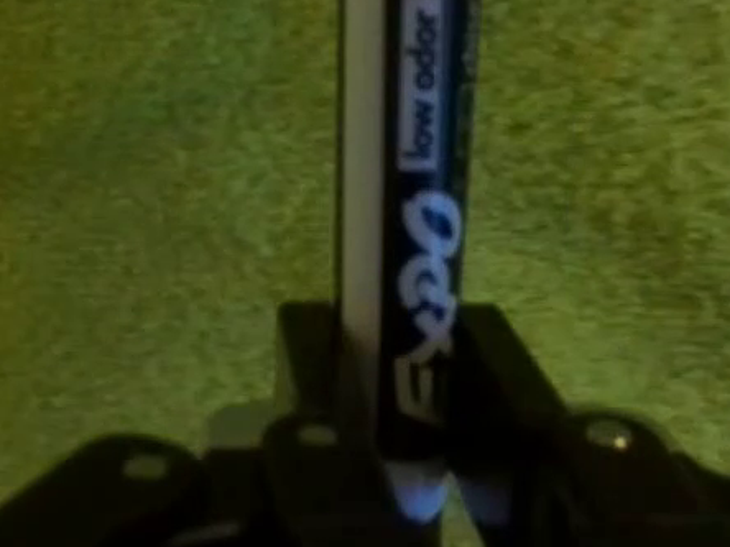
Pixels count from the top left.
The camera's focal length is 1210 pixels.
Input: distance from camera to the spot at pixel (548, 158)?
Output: Its depth is about 7.9 inches.
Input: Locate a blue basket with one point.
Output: I can't see the blue basket here.
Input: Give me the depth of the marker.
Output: The camera is 5.6 inches from the marker.
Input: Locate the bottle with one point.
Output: This photo doesn't show any bottle.
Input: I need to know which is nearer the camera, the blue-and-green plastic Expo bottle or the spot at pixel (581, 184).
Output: I don't see the blue-and-green plastic Expo bottle anywhere in the frame.
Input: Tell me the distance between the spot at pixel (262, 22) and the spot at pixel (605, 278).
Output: roughly 2.8 inches
